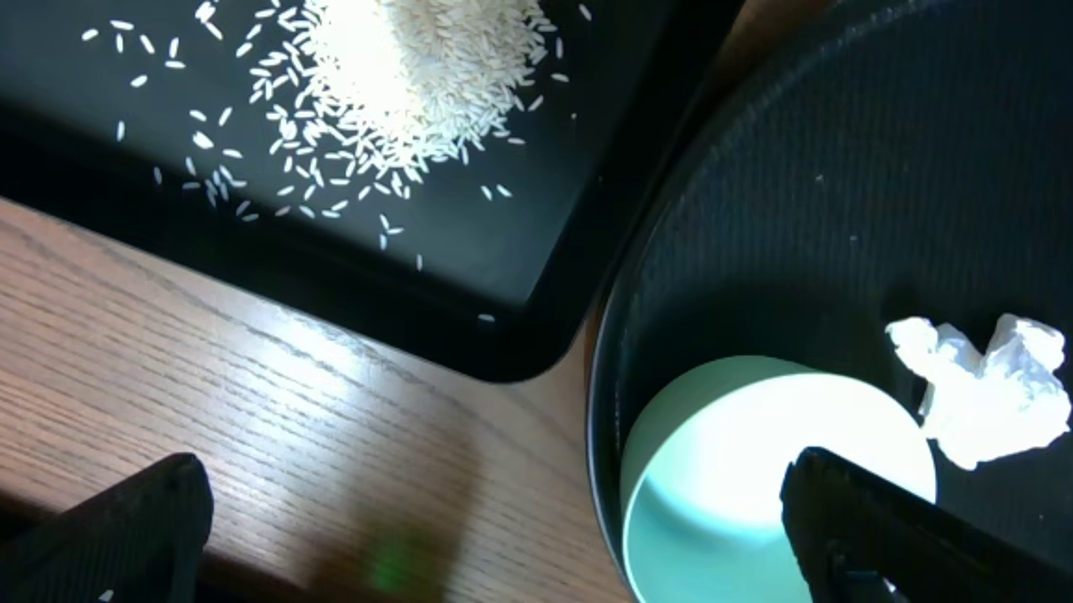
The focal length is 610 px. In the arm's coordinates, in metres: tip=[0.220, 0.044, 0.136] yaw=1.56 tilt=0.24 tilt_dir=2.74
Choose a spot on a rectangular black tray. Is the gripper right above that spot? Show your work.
Rectangular black tray: pixel (17, 93)
Going straight down, the gripper lands at: (462, 265)
Gap right in the image: about -0.157 m
Gap up in the image: about 0.063 m
Image right, in the arm's axes = (cos(yaw), sin(yaw)) = (cos(1.56), sin(1.56)) = (0.011, 1.000)
Image up, in the arm's axes = (-sin(yaw), cos(yaw)) = (-1.000, 0.011)
Move = gap right * image right + gap up * image up = -0.157 * (0.011, 1.000) + 0.063 * (-1.000, 0.011) = (-0.065, -0.156) m
Goal = tip + move = (0.220, 0.044) + (-0.065, -0.156) = (0.155, -0.112) m
Length of the move = sqrt((-0.065)^2 + (-0.156)^2) = 0.169 m
Lined up (within 0.02 m)? 0.169 >= 0.02, so no
